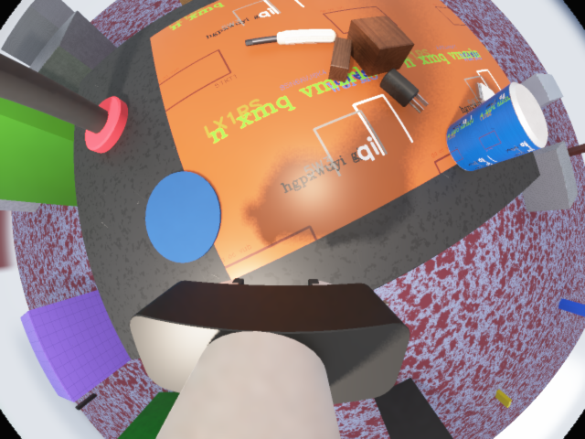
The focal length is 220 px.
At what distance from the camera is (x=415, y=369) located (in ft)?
3.541

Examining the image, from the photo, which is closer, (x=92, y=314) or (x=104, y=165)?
(x=104, y=165)

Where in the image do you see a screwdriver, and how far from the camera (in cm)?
[296,37], 20.7 cm

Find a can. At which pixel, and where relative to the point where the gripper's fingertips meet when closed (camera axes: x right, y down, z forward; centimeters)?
(498, 129), offset (20.1, -13.2, -4.0)

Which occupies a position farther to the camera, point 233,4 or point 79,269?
point 79,269

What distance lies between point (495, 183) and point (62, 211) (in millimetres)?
2693

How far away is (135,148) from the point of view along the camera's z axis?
0.229m

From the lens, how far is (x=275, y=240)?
21.7cm

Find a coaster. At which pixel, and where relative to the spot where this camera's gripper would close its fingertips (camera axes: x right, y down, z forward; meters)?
(183, 217), offset (-0.107, -0.053, 0.057)

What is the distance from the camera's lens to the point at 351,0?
0.725 feet

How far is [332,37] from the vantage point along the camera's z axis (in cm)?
20.5

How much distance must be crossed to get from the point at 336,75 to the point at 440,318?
150.5cm

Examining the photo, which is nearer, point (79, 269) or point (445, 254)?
point (445, 254)

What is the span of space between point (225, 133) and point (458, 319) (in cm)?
168.4

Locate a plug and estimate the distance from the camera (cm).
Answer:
(401, 90), 18.9 cm

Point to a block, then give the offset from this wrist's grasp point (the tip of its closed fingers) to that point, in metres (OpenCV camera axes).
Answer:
(340, 59), offset (0.066, -0.226, 0.029)

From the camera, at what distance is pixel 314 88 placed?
0.219 meters

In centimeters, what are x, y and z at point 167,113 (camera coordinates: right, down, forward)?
(-16.3, -13.8, 22.7)

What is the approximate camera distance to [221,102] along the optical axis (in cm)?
22.3

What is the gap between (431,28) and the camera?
0.214m

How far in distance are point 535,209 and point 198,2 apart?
2.289 meters

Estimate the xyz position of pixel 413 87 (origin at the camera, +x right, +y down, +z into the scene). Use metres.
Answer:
(0.135, -0.148, 0.184)
